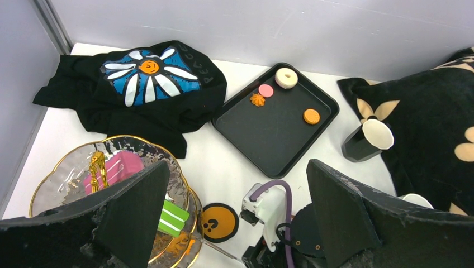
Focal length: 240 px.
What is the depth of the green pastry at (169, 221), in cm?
24.0
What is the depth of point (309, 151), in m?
0.648
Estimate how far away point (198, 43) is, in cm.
67.4
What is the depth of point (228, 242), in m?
0.500
